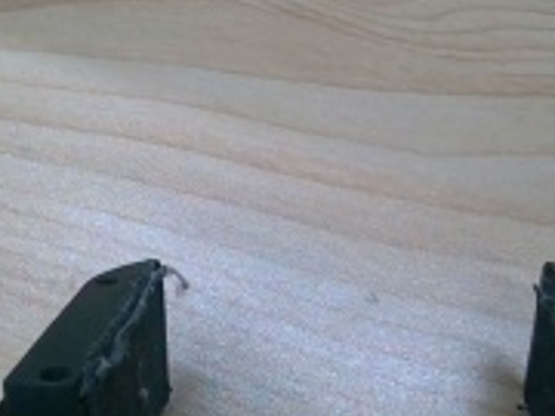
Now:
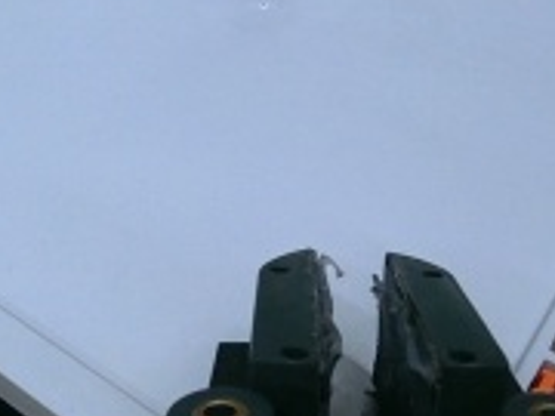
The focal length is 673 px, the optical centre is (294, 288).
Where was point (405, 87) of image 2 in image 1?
out of view
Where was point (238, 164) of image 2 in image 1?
out of view
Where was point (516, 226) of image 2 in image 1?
out of view
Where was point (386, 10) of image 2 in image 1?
out of view
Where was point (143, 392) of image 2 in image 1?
out of view
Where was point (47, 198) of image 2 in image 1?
out of view
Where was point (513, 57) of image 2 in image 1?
out of view
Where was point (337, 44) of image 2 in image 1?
out of view
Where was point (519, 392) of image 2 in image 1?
on the gripper
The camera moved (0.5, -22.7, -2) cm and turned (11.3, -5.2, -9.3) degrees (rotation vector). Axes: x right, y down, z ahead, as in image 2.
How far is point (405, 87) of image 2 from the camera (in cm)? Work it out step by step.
Match in image 1: out of view, so can't triangulate
Depth ≈ 17.2 cm
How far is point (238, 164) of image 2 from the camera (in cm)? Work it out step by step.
Match in image 1: out of view, so can't triangulate
Depth ≈ 14.7 cm
